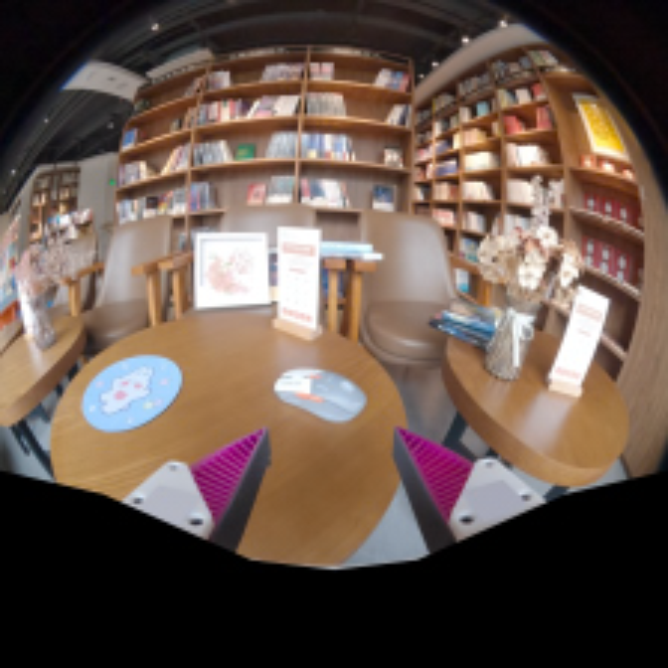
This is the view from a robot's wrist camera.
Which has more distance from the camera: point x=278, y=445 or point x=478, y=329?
point x=478, y=329
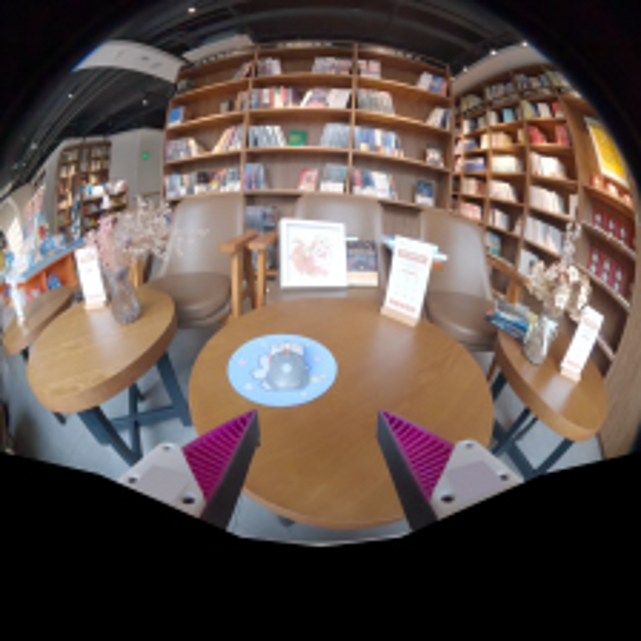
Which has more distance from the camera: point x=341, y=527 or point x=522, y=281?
point x=522, y=281
